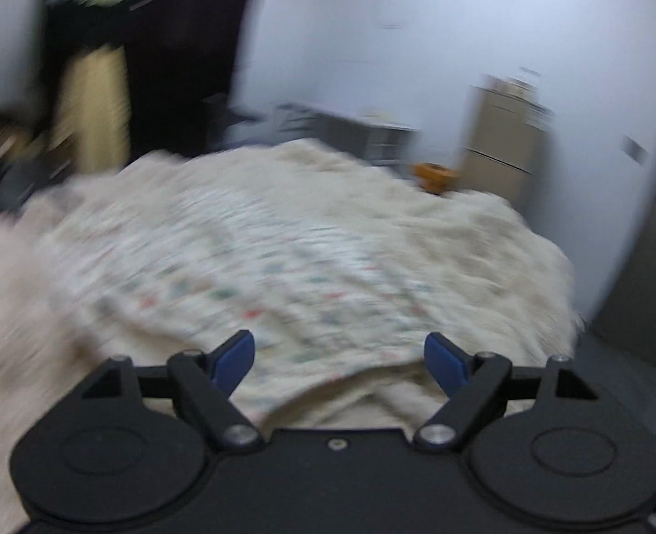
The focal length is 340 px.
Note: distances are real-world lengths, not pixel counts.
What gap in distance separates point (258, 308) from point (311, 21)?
320.7 centimetres

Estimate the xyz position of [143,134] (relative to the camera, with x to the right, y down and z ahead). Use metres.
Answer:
(-1.254, -0.881, 1.906)

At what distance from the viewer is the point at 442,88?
78.80 inches

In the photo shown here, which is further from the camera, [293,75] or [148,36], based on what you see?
[293,75]

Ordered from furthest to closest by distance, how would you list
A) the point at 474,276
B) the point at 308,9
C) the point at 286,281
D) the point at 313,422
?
1. the point at 308,9
2. the point at 474,276
3. the point at 286,281
4. the point at 313,422

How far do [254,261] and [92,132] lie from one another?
4.888 feet

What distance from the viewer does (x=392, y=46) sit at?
214.4cm

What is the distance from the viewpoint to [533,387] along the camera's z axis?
7.5 centimetres

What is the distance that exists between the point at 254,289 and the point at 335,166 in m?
1.196

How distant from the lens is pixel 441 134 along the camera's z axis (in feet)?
6.911

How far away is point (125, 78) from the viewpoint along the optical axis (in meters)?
1.307

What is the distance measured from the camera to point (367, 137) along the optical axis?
7.042 feet

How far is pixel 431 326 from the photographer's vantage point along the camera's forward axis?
398 millimetres

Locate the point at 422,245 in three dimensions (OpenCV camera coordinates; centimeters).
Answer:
(19.2, -4.4, 66.2)

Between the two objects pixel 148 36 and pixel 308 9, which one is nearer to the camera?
pixel 148 36

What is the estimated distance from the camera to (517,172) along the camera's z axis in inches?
58.02

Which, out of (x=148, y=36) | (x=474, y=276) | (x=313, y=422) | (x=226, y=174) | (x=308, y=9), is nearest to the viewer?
(x=313, y=422)

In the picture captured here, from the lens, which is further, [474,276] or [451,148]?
[451,148]

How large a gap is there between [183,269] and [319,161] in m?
1.211

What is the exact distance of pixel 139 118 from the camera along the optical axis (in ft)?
6.027

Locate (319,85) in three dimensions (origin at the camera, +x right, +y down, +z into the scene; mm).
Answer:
(-85, -1590, 2669)

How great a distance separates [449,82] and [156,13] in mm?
2071

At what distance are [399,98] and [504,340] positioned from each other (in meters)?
2.264
